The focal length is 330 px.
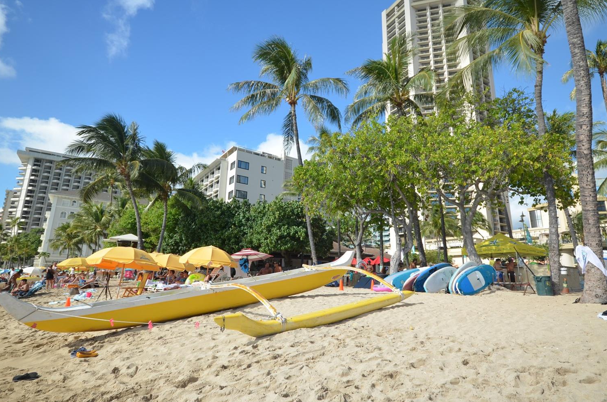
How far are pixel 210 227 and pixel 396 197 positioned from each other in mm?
15206

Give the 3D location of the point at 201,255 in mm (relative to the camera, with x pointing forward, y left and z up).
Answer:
(12009, 3723, -1965)

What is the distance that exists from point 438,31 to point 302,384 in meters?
14.2

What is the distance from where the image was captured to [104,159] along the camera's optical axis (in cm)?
2053

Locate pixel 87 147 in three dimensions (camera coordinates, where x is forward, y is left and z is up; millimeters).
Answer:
(19952, 13106, 3220)

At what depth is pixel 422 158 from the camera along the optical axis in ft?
42.1

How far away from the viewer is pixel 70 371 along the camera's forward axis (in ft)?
17.3

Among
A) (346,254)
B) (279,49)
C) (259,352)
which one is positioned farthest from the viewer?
(279,49)

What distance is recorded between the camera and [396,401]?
3.22m

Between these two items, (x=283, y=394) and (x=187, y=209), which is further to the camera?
(x=187, y=209)

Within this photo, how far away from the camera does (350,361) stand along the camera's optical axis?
4300 mm

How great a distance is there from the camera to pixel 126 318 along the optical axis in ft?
23.9

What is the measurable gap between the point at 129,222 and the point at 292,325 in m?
27.0

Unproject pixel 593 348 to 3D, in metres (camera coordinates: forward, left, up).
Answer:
(4.10, -3.58, -1.83)

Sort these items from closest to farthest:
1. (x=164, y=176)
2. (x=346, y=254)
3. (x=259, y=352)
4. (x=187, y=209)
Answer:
(x=259, y=352)
(x=346, y=254)
(x=164, y=176)
(x=187, y=209)

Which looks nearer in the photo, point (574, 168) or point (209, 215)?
point (574, 168)

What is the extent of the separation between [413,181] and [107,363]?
1136cm

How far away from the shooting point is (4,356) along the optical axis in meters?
6.57

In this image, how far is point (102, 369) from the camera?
5204mm

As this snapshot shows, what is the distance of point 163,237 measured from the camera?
2479 cm

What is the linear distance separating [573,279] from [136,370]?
14.8 m

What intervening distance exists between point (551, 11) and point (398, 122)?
20.3 ft

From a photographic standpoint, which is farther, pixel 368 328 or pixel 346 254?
pixel 346 254
